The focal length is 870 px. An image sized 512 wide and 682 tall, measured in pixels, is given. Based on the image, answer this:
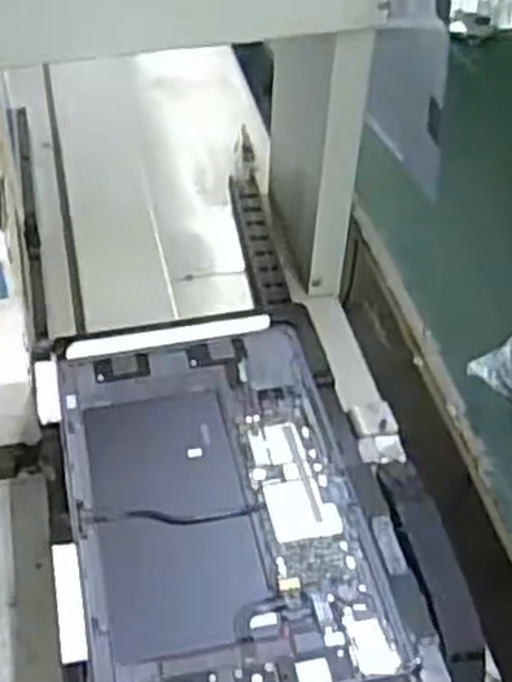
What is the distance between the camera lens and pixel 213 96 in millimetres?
976

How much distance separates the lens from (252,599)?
18.56 inches

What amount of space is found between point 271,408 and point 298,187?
24.6cm

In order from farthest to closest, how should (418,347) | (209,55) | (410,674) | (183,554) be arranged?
(209,55)
(418,347)
(183,554)
(410,674)

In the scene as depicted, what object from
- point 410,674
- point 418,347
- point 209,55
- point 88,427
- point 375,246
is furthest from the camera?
point 209,55

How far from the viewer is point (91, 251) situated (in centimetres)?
74.9

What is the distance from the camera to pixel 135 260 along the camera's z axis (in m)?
0.756

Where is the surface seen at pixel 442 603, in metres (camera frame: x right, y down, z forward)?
(0.101, 0.143, 0.470)

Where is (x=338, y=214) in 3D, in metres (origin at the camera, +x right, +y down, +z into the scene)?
(0.064, -0.099, 0.697)

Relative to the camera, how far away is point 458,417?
2.024 ft

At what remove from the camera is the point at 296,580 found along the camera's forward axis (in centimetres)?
48.1

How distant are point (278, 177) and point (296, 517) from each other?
1.308 ft

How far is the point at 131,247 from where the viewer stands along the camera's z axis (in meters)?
0.765

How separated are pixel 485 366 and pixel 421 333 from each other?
0.178 feet

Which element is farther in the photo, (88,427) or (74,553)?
(88,427)

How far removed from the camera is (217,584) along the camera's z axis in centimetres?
47.9

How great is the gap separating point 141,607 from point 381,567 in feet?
0.444

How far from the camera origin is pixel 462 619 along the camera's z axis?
0.466m

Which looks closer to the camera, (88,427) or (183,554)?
(183,554)

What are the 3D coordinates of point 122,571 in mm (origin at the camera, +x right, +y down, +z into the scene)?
(-76, 131, 480)

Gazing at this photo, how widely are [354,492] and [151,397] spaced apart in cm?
14.6

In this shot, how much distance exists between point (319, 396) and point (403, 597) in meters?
0.149
